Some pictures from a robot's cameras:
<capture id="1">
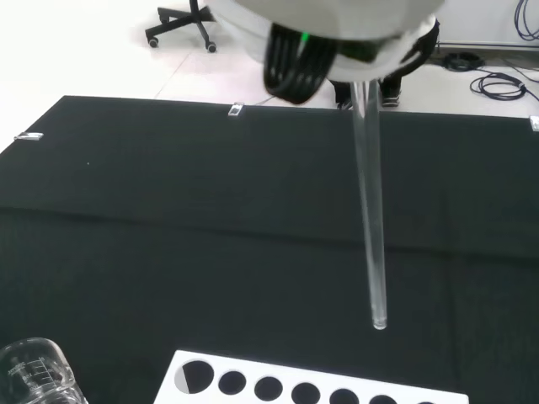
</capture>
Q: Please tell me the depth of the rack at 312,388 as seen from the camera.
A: 403 millimeters
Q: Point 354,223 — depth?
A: 672 millimeters
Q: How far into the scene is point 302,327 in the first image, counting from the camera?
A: 546 millimeters
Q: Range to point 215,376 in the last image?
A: 406 millimeters
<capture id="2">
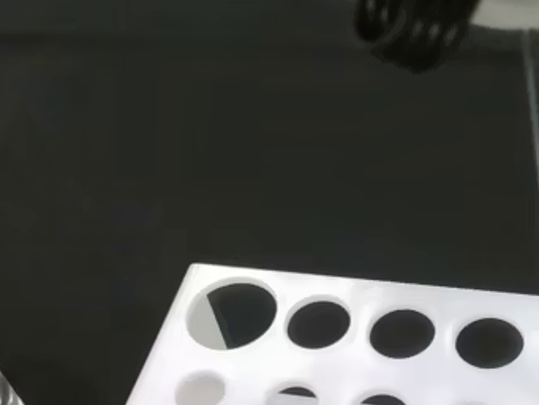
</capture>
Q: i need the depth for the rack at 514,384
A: 290 millimeters
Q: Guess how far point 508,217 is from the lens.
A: 457 millimeters
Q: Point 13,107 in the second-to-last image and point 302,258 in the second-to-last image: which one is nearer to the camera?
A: point 302,258 in the second-to-last image
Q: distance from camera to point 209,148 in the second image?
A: 537 millimeters
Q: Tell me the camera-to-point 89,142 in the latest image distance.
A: 559 millimeters
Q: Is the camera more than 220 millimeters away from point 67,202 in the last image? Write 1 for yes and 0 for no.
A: 1
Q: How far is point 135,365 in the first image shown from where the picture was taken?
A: 521 millimeters
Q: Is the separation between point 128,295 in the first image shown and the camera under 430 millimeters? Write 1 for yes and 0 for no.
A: 0
